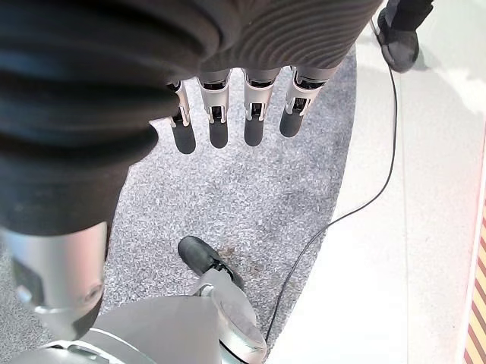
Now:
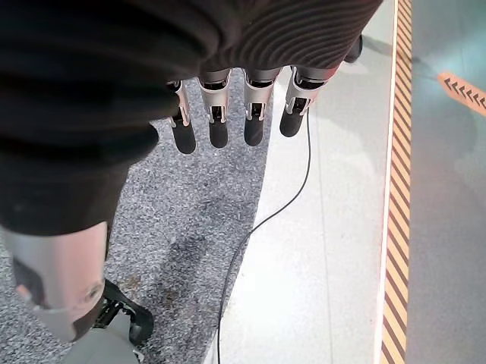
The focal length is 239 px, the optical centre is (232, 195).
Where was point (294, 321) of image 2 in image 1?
[369, 311]
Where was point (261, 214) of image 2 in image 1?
[340, 210]
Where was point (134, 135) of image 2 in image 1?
on the gripper
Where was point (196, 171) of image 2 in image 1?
[280, 166]
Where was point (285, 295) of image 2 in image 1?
[362, 286]
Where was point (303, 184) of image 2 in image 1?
[385, 184]
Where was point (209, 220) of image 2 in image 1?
[290, 209]
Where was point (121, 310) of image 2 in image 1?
[223, 269]
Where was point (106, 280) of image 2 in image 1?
[209, 247]
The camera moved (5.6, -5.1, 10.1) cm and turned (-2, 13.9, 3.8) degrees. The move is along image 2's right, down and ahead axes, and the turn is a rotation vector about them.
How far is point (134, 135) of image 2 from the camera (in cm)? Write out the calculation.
In image 1: it moves with the camera, so can't triangulate
Depth: about 6.2 cm
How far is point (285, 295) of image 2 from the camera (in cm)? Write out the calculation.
In image 1: (362, 286)
Lens distortion: small
With the camera's turn undone = (362, 286) rotated by (2, -13.9, -3.8) degrees = (298, 262)
Parallax in y = 262 - 295 = -33 px
Pixels from centre = 262 - 195 = 67 px
Depth = (focal length * move down - pixels from centre * move ahead) / parallax = (239 * (-5.1) - 67 * 10.1) / (-33) = (-1218.9 - 676.7) / (-33) = -1895.6 / (-33) = 57.4 cm
